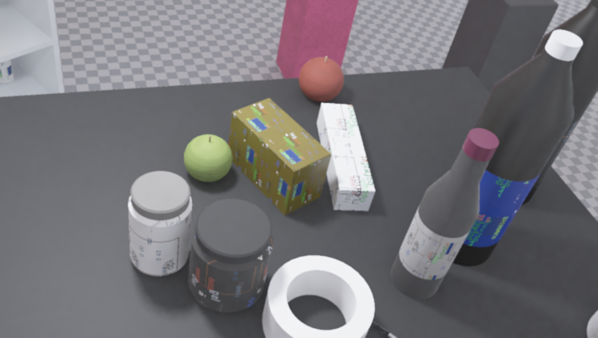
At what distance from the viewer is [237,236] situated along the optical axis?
63.1cm

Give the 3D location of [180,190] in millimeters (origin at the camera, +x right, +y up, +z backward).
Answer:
(-124, -23, -650)

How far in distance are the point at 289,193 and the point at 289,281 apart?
0.136m

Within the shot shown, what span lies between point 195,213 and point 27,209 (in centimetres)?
19.7

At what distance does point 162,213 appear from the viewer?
62.7 centimetres

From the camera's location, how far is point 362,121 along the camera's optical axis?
0.966 m

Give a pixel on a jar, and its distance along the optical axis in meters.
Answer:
[230,255], 0.613 meters

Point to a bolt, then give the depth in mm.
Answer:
[382,329], 692 mm

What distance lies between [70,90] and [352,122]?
1448mm

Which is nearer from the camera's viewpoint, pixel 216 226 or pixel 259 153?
pixel 216 226

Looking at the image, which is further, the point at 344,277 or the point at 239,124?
the point at 239,124

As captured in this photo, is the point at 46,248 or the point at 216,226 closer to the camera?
the point at 216,226

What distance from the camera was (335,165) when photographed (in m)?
0.824

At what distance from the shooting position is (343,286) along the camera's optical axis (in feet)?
2.252

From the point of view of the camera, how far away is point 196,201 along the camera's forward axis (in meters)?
0.791

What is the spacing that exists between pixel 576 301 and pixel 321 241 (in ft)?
1.077

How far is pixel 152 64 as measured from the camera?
2.238 m

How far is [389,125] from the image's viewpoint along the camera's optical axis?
970 mm

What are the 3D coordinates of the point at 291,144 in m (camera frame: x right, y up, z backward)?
(-0.009, 0.031, -0.777)
